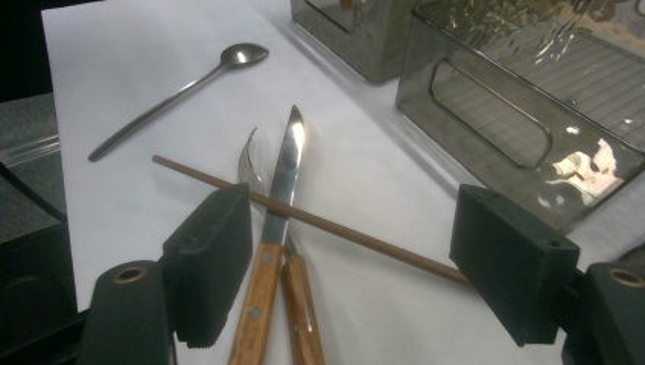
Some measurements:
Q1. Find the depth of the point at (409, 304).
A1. The camera sees the point at (409, 304) at a depth of 17.2 centimeters.

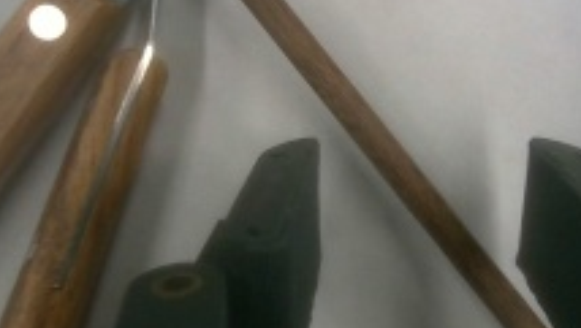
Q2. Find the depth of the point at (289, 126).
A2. The camera sees the point at (289, 126) at a depth of 11.8 centimeters.

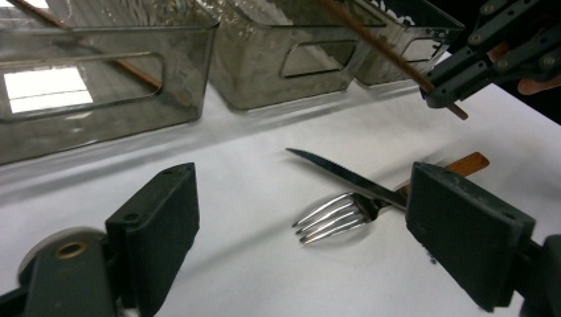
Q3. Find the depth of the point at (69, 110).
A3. The camera sees the point at (69, 110) at a depth of 15.0 centimeters.

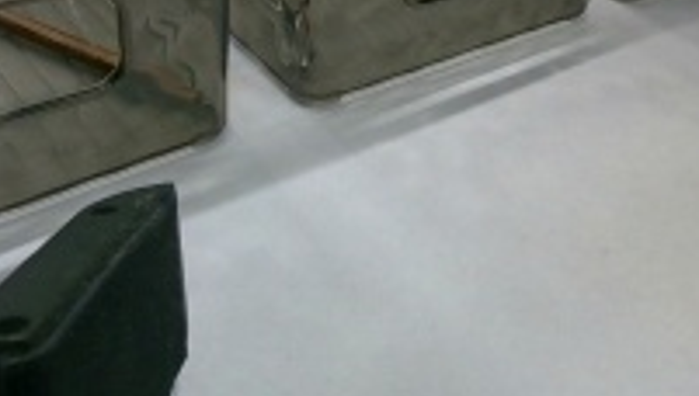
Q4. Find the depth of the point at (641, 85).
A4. The camera sees the point at (641, 85) at a depth of 28.6 centimeters.

